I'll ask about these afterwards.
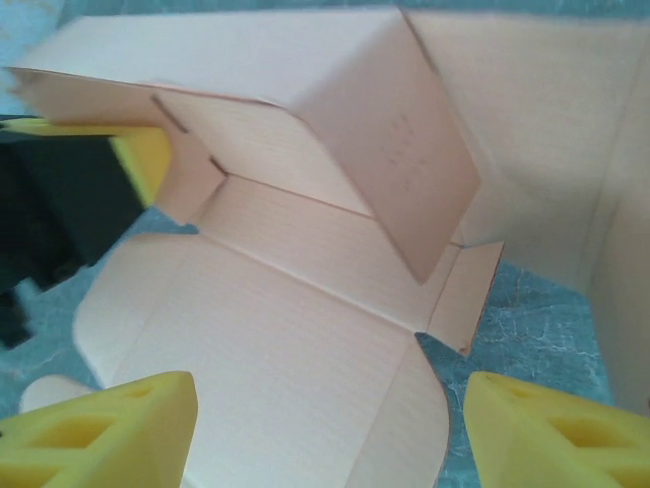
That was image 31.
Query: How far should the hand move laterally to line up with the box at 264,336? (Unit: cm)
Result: 3.0 centimeters left
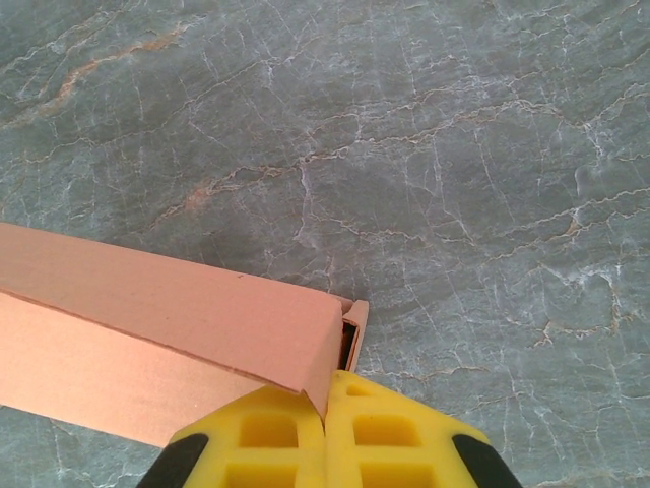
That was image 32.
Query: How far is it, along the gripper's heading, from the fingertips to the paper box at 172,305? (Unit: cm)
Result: 0.6 centimeters
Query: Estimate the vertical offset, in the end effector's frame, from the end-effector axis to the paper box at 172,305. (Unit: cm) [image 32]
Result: 2.0 centimeters up
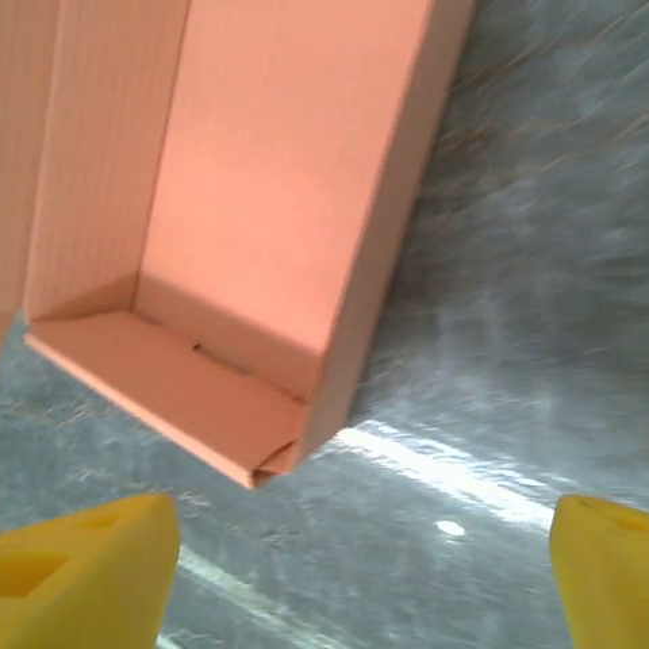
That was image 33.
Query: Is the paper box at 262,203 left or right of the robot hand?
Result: left
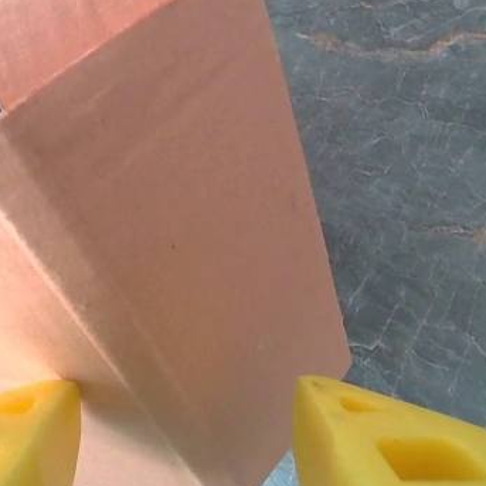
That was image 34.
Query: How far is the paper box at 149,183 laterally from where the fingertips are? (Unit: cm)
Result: 0.5 centimeters left
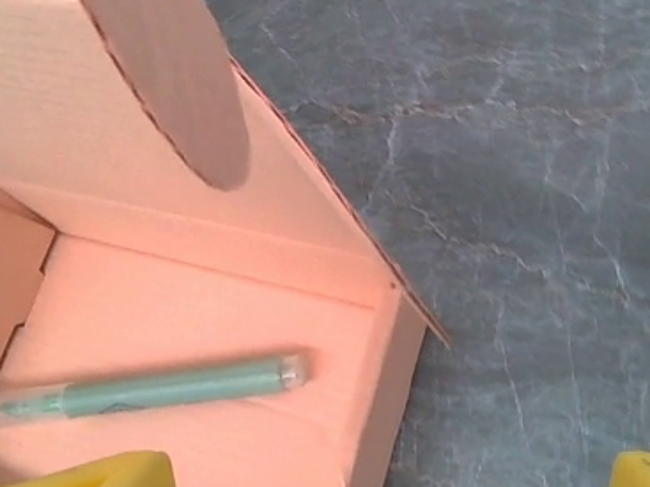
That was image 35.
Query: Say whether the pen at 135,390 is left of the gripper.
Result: yes
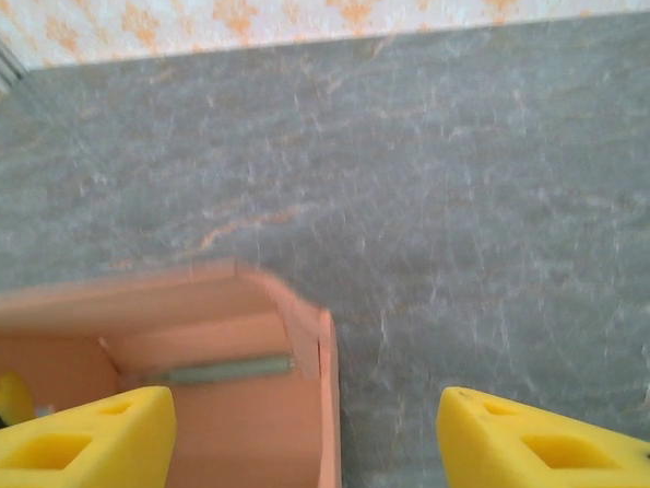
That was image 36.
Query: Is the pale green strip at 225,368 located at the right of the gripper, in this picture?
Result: no
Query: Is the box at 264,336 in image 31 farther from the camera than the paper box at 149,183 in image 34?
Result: yes
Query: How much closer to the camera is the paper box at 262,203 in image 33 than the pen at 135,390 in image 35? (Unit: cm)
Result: 4.9 centimeters
